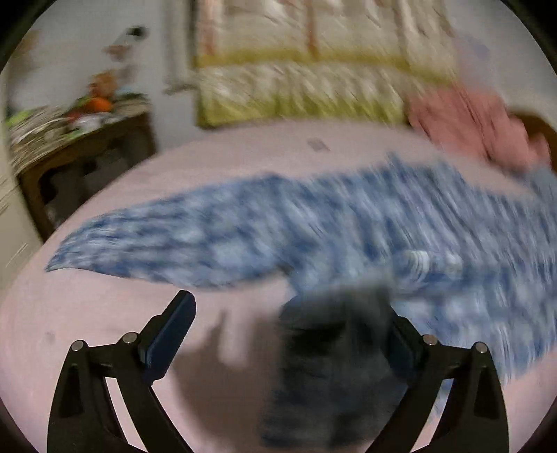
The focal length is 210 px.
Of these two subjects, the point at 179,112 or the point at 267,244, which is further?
the point at 179,112

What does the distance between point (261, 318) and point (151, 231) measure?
21.2cm

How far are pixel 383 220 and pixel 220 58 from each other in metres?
1.091

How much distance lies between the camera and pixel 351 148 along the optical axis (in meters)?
0.552

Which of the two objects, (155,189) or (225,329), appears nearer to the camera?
(225,329)

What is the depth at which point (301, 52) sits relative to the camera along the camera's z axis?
815 millimetres

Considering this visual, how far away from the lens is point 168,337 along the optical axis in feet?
0.237

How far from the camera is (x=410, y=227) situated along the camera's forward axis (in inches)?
9.85

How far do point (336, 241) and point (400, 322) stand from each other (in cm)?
15.7

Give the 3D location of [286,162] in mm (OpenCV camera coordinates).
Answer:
(18, -154, 461)

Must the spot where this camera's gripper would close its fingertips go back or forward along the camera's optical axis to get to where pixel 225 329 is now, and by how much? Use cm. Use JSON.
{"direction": "forward", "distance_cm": 2.7}

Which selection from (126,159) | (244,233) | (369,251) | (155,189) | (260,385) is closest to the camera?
(260,385)

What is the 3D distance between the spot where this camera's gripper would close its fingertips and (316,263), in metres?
0.083

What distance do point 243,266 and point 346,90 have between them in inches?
43.52

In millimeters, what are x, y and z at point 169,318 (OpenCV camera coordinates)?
(-47, 37, 78)

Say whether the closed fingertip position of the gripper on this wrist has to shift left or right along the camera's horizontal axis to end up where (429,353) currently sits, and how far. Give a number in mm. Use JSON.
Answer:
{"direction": "right", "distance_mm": 56}

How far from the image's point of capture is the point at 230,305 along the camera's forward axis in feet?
0.581

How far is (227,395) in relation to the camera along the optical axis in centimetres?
11.2

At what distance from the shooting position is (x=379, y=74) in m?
0.767

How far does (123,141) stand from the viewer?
1089 mm

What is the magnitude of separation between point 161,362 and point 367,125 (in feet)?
3.540

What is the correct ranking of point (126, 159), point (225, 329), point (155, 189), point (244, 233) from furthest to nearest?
point (126, 159), point (155, 189), point (244, 233), point (225, 329)

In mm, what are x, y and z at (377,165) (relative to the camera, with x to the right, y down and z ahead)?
(227, -151, 436)

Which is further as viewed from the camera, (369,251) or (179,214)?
(179,214)

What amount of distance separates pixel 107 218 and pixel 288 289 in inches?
13.99

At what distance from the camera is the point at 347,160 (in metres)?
0.469

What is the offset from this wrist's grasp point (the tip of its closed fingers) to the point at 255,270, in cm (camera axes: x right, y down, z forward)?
(-2.1, 0.3, 7.3)
